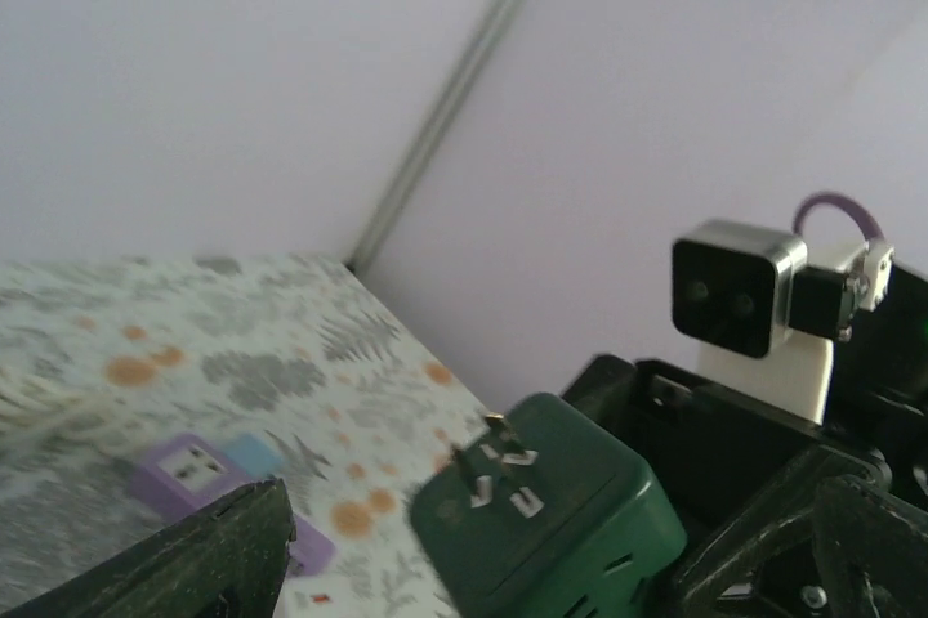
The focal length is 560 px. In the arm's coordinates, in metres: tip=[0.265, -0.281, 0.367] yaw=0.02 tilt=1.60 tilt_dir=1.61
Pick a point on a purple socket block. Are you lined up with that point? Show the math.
Purple socket block: at (187, 475)
Where the gripper would land if lowered straight down: below the picture
Gap right in the picture: about -0.109 m
Gap up in the picture: about 0.258 m
Picture right, in the arm's axes = (cos(yaw), sin(yaw)) = (cos(0.02), sin(0.02)) = (1.000, 0.020)
Picture up, in the arm's axes = (-sin(yaw), cos(yaw)) = (-0.020, 1.000)
Move = gap right * picture right + gap up * picture up = -0.109 * (1.000, 0.020) + 0.258 * (-0.020, 1.000) = (-0.114, 0.256) m
Target = tip + move = (0.265, -0.281) + (-0.114, 0.256) = (0.151, -0.025) m
Length of the move = sqrt((-0.114)^2 + 0.256^2) = 0.280 m
Lined up (within 0.02 m)? 0.280 >= 0.02, so no
